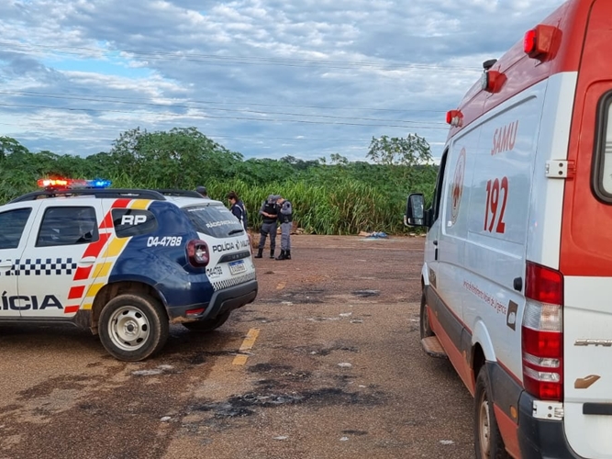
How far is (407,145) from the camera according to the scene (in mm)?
34972

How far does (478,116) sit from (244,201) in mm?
24380

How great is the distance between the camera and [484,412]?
4.20 metres

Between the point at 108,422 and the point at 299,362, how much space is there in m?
2.26

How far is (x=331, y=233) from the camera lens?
92.6ft

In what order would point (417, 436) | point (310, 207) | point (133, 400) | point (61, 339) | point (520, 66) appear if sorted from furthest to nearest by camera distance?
point (310, 207), point (61, 339), point (133, 400), point (417, 436), point (520, 66)

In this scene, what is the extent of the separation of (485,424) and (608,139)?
1.91 metres

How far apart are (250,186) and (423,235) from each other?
8720 millimetres

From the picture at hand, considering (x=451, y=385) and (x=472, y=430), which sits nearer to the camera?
(x=472, y=430)

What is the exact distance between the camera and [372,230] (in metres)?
28.7

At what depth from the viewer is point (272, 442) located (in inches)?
195

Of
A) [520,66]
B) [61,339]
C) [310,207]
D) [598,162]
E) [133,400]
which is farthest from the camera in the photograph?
[310,207]

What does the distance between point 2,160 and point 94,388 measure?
22.1 metres

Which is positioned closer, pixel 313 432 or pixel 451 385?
pixel 313 432

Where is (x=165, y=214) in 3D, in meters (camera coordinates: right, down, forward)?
(-1.40, -0.15, 7.33)

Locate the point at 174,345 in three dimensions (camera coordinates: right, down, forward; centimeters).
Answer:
(-145, 129, 812)

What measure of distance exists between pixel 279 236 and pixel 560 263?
23105 mm

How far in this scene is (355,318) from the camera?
9689mm

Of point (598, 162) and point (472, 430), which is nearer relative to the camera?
point (598, 162)

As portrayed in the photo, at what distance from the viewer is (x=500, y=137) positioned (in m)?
4.13

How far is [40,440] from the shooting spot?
5.08 meters

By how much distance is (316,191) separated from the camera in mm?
29098

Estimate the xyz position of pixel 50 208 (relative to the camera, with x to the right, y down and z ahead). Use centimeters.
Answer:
(-263, -21, 761)
